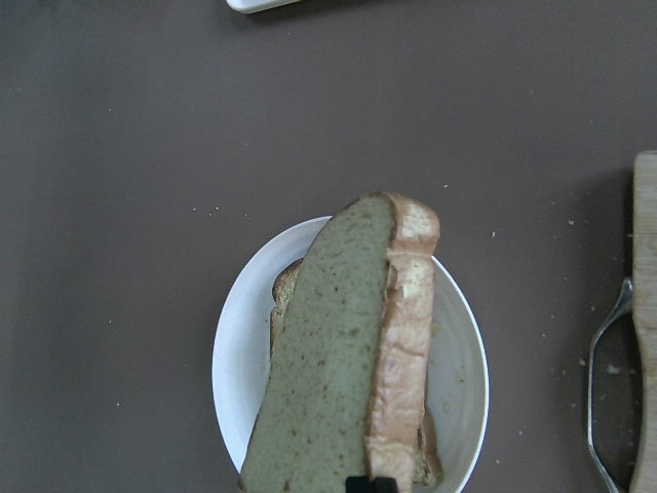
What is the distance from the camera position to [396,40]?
0.34 m

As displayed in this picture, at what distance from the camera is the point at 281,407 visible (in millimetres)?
196

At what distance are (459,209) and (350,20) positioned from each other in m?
0.17

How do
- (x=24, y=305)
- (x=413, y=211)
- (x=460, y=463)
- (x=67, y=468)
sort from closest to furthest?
(x=413, y=211)
(x=460, y=463)
(x=67, y=468)
(x=24, y=305)

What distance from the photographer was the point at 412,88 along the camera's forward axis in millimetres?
324

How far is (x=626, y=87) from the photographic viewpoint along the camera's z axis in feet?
0.83

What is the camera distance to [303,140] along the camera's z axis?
369mm

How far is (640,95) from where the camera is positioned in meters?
0.25

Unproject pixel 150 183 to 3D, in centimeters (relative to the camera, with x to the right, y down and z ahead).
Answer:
(-17.6, -6.1, 46.6)

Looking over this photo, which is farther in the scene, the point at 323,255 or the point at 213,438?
the point at 213,438

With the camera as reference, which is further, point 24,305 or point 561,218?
point 24,305

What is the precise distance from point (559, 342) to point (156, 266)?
1.132 feet

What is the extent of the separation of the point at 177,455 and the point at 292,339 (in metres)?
0.27

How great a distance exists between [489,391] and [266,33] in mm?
332

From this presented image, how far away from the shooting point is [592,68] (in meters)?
0.26

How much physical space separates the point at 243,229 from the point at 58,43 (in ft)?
1.43

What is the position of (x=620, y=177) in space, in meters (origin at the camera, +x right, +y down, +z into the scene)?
(0.153, -0.036, 0.249)

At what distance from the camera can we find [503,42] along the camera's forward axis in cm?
29.3

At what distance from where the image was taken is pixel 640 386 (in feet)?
0.76

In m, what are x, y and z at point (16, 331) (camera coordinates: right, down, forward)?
(-0.377, 0.104, 0.571)

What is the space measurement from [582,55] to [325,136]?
17.3 centimetres

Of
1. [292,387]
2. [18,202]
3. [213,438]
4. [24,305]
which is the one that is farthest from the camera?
[18,202]
